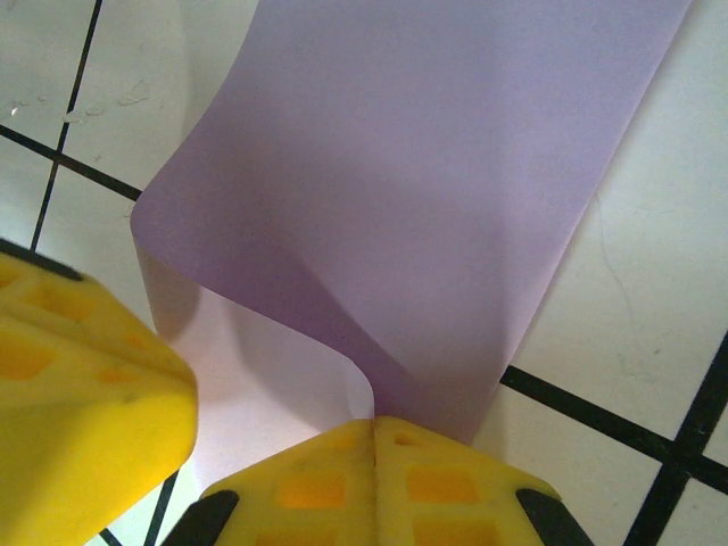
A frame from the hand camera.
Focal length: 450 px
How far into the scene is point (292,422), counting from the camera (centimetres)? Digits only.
10.5
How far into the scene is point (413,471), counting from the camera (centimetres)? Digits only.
7.0
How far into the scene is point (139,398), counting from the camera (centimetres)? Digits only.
6.8
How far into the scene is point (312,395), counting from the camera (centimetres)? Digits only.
10.3
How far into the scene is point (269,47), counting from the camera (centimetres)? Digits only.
11.7
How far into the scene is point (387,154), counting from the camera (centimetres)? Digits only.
9.8
